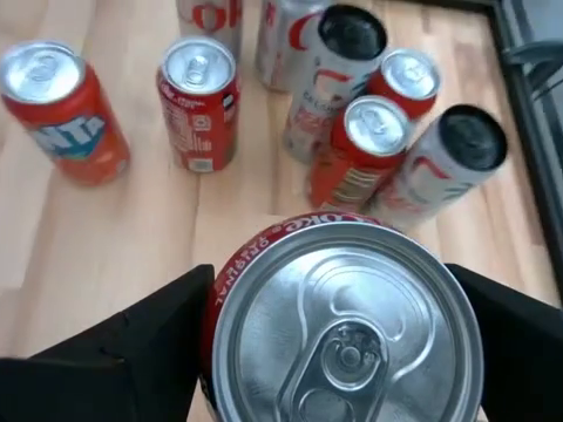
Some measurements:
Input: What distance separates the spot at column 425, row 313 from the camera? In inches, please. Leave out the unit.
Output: 2.9
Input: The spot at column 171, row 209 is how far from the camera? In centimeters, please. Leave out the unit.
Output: 37.0
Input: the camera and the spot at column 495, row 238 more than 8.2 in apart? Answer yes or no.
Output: Yes
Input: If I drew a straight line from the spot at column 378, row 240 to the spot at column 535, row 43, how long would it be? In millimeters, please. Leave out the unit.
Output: 565
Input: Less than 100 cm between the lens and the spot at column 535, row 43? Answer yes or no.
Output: Yes
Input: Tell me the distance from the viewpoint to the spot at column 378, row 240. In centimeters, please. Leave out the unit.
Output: 7.9
